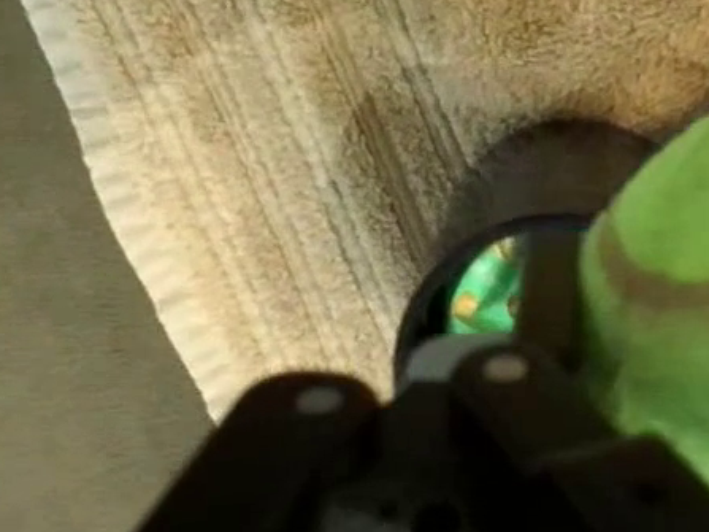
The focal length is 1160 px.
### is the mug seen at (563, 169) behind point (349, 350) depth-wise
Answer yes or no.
No

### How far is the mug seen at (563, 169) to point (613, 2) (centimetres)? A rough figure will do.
~6 centimetres

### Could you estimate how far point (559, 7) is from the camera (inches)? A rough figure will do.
~13 inches

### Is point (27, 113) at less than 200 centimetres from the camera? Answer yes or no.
Yes

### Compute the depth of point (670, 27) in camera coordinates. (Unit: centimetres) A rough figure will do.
~32 centimetres

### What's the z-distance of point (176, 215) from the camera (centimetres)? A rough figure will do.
~37 centimetres

